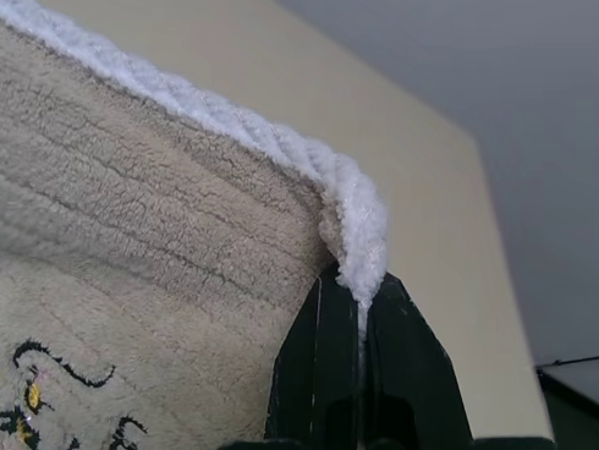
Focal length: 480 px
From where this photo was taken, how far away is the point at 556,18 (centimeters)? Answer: 79.7
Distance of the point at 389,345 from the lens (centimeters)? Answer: 9.3
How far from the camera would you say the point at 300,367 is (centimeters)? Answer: 9.0
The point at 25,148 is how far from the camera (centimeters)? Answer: 17.1
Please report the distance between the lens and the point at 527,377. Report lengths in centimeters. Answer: 44.9
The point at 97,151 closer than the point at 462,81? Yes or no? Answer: Yes
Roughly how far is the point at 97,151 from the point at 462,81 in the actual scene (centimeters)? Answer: 84.9
